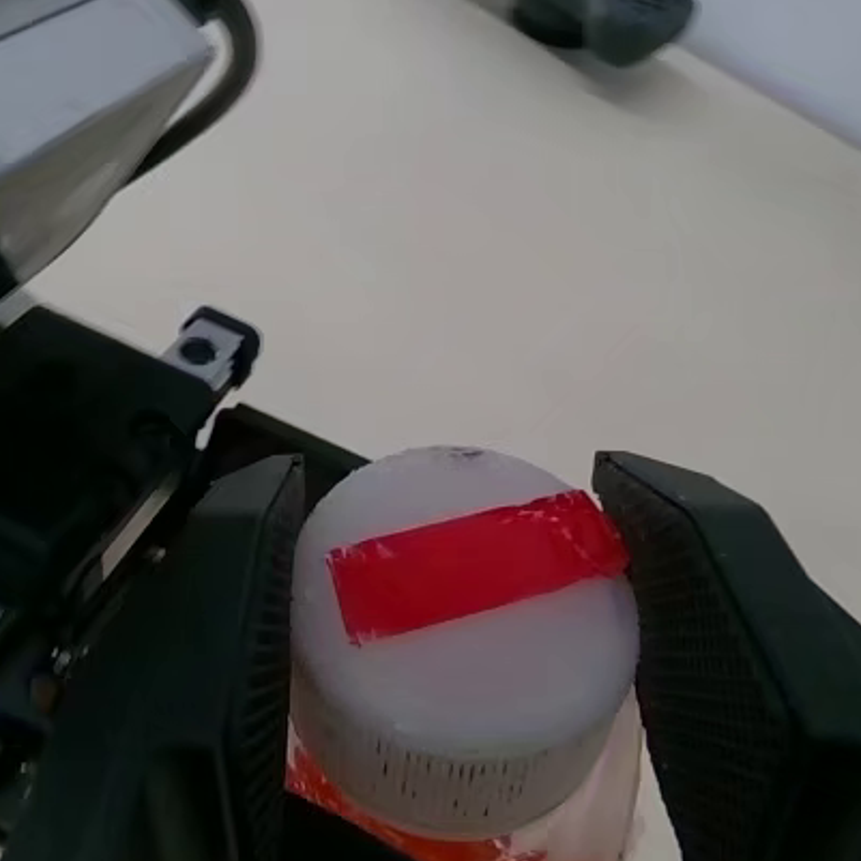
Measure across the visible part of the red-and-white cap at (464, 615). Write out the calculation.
Physical size ≈ 4.2 cm
Endpoints: (464, 449), (464, 838)
Size in pixels = 838 − 449 = 389 px
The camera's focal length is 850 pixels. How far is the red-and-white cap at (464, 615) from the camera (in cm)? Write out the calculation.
Distance = focal length × physical size ÷ size in pixels = 850 × 4.2 ÷ 389 = 9.2 cm
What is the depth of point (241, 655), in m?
0.065
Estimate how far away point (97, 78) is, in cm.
8.2
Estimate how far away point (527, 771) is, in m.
0.082
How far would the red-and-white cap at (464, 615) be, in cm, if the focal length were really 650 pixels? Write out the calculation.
Distance = focal length × physical size ÷ size in pixels = 650 × 4.2 ÷ 389 = 7.0 cm
